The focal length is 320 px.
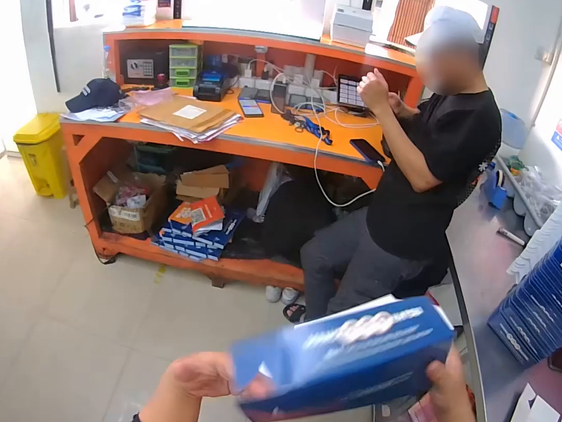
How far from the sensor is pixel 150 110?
45.67 inches

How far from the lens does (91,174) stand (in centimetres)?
145.8

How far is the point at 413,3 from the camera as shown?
2199 mm

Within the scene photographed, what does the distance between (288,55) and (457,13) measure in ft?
3.298

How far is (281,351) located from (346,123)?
115.5cm

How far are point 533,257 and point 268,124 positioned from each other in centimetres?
101.6

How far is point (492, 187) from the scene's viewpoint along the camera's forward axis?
3.546 ft

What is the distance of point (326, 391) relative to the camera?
277 millimetres

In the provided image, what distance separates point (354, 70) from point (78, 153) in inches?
53.09

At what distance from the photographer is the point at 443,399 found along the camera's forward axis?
291 millimetres

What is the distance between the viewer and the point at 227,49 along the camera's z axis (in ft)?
5.545

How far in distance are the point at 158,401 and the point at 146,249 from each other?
1.461m

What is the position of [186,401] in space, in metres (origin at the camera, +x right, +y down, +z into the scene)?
(-0.105, 0.215, 0.305)

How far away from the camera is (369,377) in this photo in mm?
281

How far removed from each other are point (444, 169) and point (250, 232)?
1281 millimetres

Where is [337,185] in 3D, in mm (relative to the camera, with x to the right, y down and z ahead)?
(328, -152, 1860)

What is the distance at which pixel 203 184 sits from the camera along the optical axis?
180.4 centimetres

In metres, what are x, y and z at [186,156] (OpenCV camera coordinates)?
(-0.572, -0.336, 1.884)
